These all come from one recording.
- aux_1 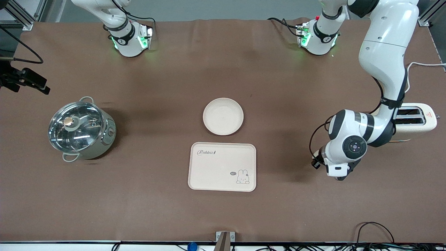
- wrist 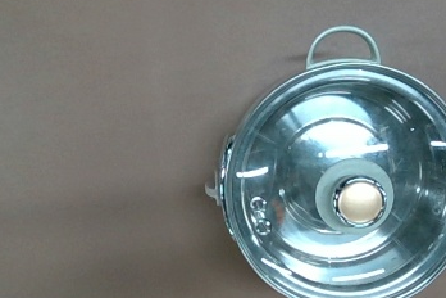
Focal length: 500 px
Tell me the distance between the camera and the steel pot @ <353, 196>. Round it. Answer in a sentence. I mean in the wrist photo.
Judging by eye, the steel pot @ <353, 196> is 42cm from the camera.

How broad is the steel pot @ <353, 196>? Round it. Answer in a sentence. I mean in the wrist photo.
The steel pot @ <353, 196> has a width of 24cm.

